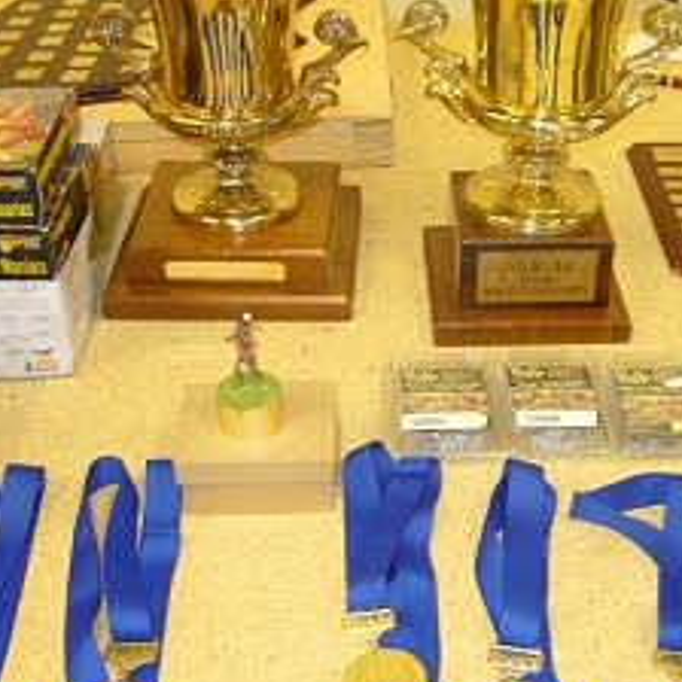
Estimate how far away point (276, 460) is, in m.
0.92
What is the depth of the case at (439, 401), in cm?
100.9
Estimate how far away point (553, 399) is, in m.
1.00
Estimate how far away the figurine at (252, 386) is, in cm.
85.7
